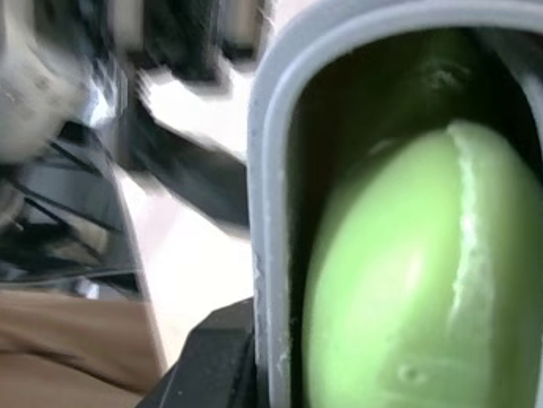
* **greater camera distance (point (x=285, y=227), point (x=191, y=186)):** point (x=191, y=186)
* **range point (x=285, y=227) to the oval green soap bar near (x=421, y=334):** 0.02 m
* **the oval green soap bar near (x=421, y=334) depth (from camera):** 0.05 m
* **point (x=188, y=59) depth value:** 0.17 m
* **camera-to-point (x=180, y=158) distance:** 0.17 m
